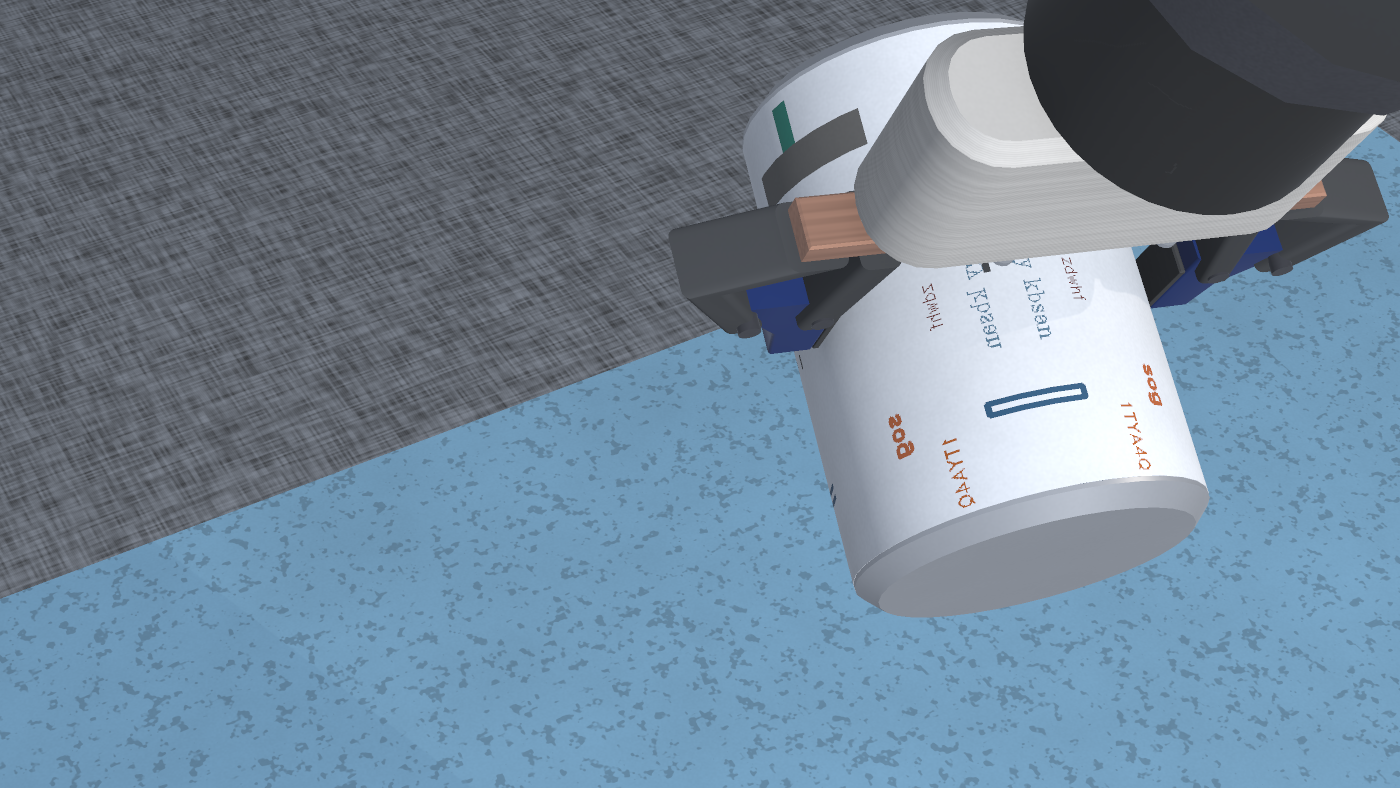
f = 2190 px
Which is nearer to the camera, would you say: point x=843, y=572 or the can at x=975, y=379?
the can at x=975, y=379
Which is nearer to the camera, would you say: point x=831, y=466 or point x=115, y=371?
point x=831, y=466
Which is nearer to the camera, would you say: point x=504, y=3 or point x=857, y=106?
point x=857, y=106
